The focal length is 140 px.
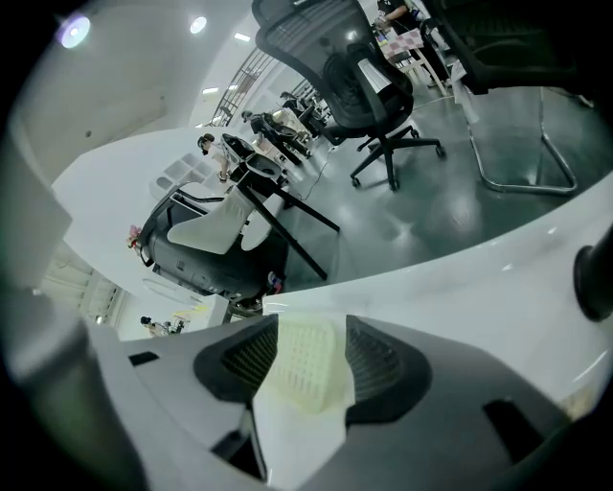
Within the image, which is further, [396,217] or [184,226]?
[396,217]

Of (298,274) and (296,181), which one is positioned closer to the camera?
(298,274)

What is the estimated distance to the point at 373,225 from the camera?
76.6 cm

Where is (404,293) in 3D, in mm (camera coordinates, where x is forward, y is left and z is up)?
(91, -68, -35)

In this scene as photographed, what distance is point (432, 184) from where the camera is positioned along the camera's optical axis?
589 mm

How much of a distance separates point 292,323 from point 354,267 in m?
0.621

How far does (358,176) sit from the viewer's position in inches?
43.28

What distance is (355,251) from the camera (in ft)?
2.528

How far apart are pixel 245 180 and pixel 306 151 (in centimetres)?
290.9

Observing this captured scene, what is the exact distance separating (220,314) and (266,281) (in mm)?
602

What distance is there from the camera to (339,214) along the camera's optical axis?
103.7 centimetres

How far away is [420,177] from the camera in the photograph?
0.657m

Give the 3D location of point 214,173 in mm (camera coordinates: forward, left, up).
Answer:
(2159, 1736, 1315)

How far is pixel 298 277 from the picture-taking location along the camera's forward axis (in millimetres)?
1009

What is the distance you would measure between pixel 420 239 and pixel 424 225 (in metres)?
0.071

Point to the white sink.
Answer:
[459,287]

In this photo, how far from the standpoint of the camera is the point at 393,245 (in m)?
0.629
